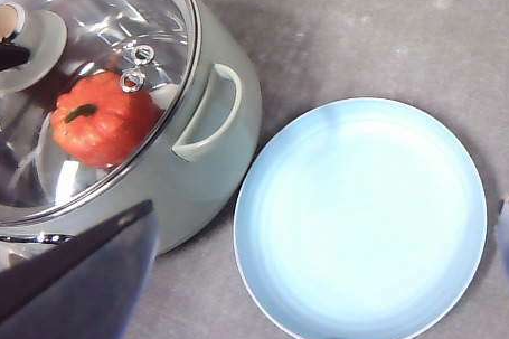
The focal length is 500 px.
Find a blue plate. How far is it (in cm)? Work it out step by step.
Pixel: (359, 218)
Edge pixels: (236, 208), (485, 237)
Span in the image = sqrt((485 - 236)**2 + (237 - 208)**2) = 251 px
True span ~ 19.8 cm
Depth = focal length * true span / span in the image = 500 * 19.8 / 251 = 39.4 cm
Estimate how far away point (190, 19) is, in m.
0.379
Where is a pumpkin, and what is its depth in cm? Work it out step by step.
Pixel: (101, 122)
Edge pixels: (76, 156), (121, 88)
Span in the image = sqrt((121 - 76)**2 + (156 - 88)**2) = 82 px
True span ~ 6.4 cm
Depth = focal length * true span / span in the image = 500 * 6.4 / 82 = 39.0 cm
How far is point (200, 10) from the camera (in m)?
0.384
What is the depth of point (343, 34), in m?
0.503
